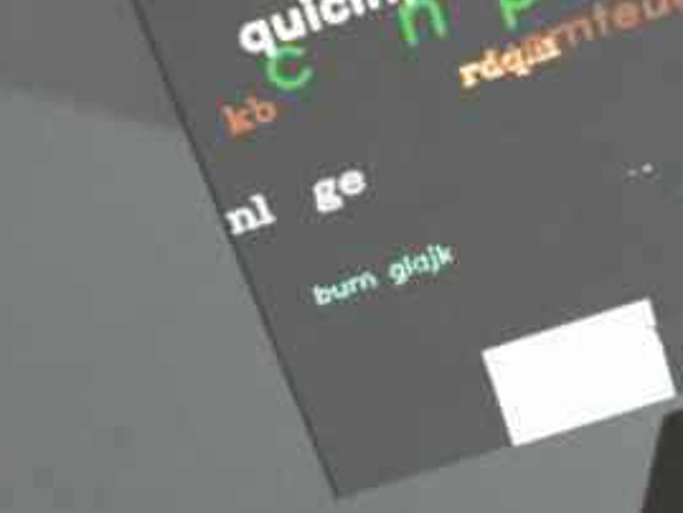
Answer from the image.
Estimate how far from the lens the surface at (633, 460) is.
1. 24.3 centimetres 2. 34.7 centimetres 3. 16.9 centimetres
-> 2. 34.7 centimetres
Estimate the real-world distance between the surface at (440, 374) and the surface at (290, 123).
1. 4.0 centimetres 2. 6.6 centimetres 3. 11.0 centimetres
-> 1. 4.0 centimetres
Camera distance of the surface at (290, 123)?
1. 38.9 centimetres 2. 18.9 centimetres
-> 2. 18.9 centimetres
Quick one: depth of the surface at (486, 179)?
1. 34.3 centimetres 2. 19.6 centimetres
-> 2. 19.6 centimetres
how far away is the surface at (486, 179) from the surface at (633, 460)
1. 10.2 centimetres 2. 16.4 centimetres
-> 2. 16.4 centimetres
